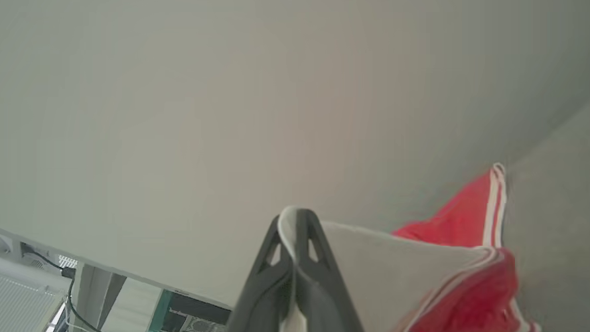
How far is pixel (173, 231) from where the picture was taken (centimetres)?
About 62.0 centimetres.
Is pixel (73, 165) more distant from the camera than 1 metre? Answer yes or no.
No.
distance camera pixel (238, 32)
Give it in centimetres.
About 40.6 centimetres.
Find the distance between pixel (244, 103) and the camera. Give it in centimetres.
About 45.7 centimetres.
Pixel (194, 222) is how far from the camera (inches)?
About 23.7 inches.
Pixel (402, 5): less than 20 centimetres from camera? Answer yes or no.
No.
